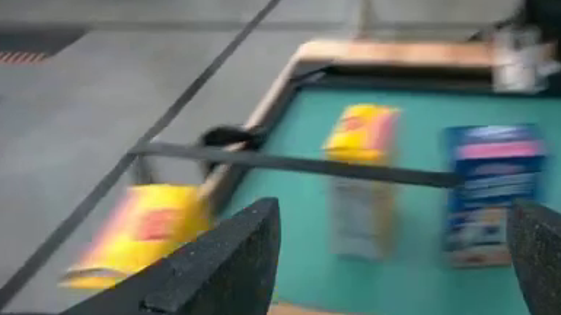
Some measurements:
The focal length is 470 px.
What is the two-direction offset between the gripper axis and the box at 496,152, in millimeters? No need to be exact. right 93 mm; down 73 mm
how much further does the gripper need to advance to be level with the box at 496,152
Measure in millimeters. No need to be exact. 222 mm
